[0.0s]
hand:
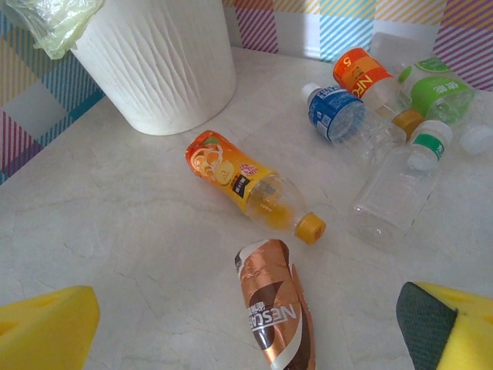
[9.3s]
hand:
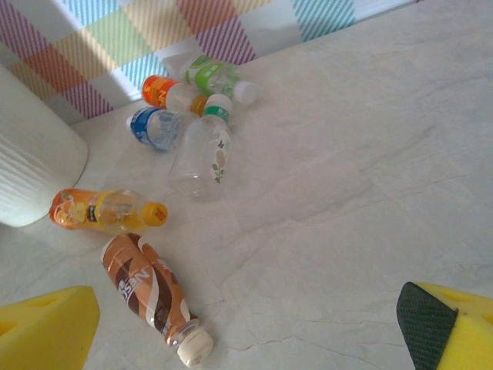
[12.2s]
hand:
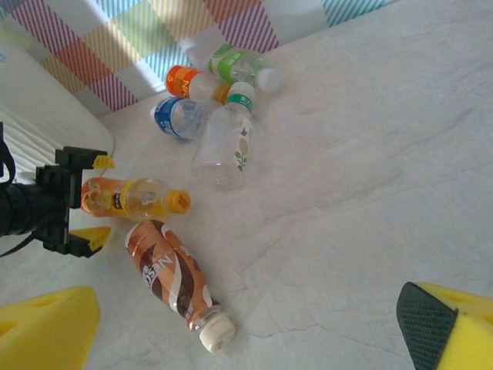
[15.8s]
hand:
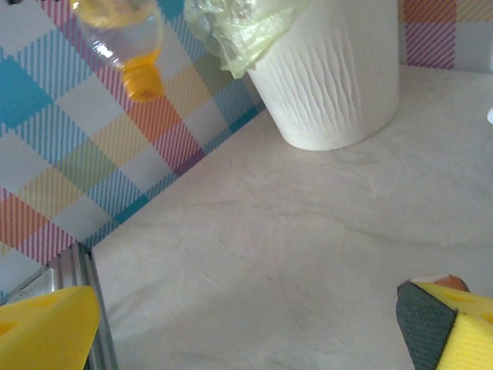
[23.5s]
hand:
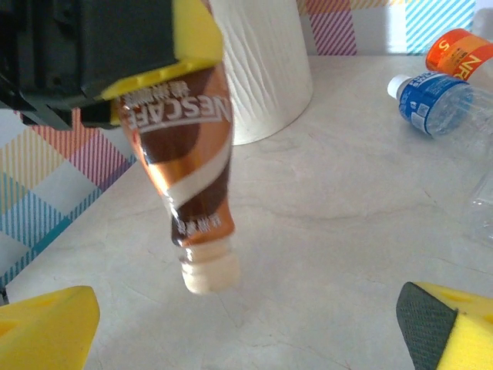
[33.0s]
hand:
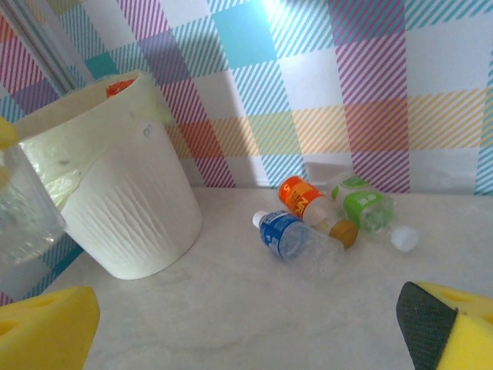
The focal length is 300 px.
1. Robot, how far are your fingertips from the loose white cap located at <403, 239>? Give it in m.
Approximately 0.365 m.
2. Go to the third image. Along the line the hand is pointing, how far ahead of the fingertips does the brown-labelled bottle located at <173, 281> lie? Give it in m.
0.163 m more.
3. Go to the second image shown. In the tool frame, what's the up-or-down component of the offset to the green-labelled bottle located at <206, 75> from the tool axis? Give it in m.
Target offset 0.019 m up.
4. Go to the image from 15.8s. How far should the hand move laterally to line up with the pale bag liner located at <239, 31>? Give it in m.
Looks like 0.007 m to the left.
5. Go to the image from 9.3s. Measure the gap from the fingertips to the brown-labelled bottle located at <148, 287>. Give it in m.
approx 0.244 m
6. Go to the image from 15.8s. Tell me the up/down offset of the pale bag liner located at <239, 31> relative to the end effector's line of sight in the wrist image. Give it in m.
A correction of 0.079 m up.
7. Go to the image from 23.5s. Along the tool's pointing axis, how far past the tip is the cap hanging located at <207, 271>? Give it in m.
Estimated 0.057 m.
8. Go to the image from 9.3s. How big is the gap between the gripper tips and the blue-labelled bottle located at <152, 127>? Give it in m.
0.420 m, roughly.
